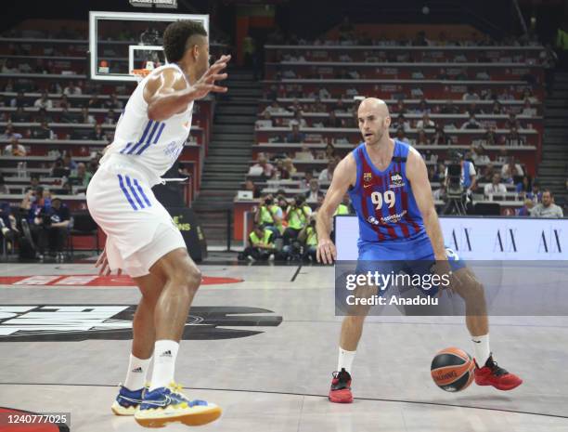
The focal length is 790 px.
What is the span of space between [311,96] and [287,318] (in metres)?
17.2

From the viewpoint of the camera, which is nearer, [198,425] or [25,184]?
[198,425]

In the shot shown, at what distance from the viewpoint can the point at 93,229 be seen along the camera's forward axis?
53.1 ft

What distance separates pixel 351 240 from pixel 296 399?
8.43m

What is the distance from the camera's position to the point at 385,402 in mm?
4539

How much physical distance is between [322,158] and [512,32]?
12.0m

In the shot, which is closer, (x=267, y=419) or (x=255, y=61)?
(x=267, y=419)

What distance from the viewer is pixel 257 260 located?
1563cm

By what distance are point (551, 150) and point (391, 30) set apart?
8.49 meters

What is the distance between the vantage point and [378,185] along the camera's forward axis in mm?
4980

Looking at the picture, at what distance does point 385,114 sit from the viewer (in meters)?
4.93

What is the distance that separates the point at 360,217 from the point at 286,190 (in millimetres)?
13907

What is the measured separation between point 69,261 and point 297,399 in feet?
36.6

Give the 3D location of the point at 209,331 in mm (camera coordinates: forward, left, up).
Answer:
(7066, 669, -1031)

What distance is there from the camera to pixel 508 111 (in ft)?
75.8

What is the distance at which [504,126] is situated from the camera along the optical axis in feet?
74.5

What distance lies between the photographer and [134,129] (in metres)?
3.93

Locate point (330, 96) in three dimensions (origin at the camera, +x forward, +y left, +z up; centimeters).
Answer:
(2478, -147, 376)

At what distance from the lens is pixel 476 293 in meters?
4.84

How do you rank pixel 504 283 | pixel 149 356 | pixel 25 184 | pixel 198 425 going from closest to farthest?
pixel 198 425 < pixel 149 356 < pixel 504 283 < pixel 25 184

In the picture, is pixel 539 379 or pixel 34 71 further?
pixel 34 71

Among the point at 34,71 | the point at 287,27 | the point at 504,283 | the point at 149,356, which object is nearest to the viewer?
the point at 149,356

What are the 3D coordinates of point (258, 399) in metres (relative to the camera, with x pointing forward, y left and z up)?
(4.58, 0.15, -1.06)
